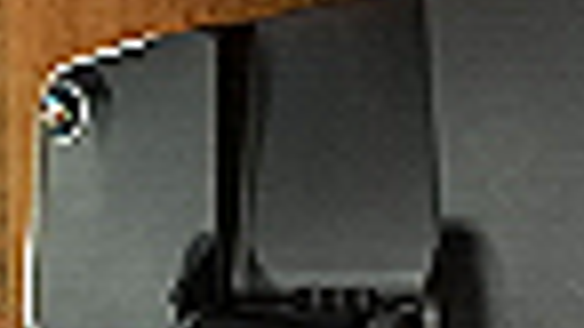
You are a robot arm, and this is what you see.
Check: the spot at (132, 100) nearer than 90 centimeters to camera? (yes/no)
Yes

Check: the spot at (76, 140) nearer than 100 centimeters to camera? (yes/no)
Yes

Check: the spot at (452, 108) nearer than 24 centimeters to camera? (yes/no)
No

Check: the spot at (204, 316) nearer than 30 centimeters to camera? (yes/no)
No

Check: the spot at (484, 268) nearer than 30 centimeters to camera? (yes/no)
No

